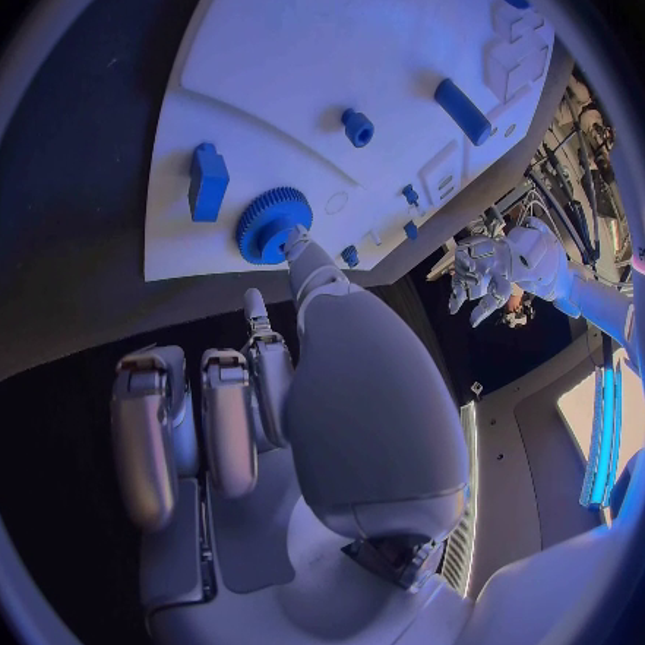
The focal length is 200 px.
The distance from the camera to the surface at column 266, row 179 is 107 millimetres.
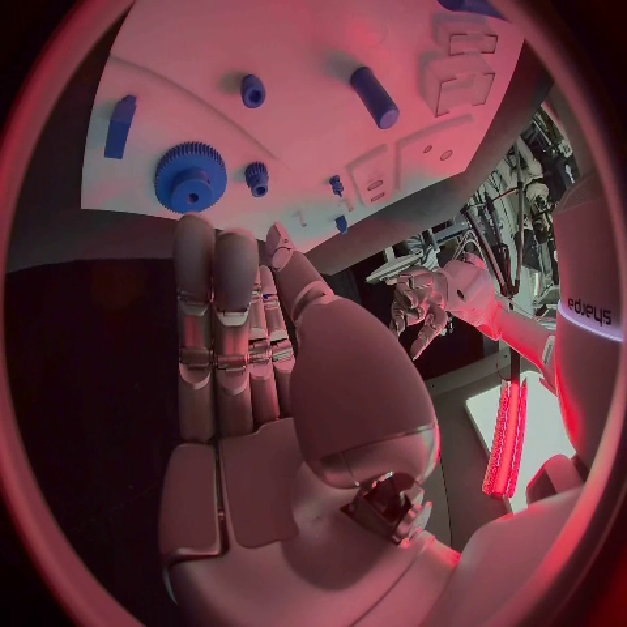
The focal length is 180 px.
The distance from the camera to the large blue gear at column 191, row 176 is 96 millimetres.
